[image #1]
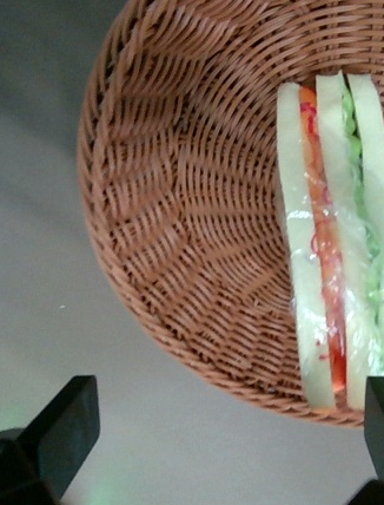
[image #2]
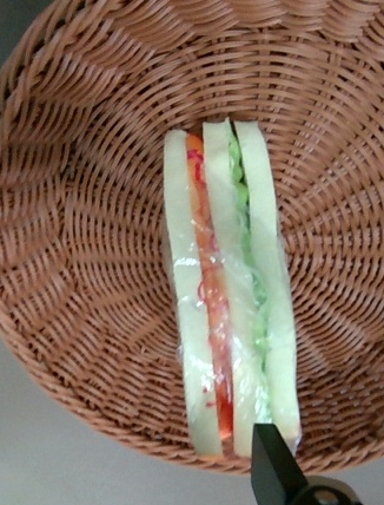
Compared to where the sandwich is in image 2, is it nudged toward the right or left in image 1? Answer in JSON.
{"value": "right"}
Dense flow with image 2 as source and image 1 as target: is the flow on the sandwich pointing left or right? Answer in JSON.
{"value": "right"}
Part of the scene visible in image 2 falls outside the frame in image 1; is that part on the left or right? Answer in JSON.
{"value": "right"}
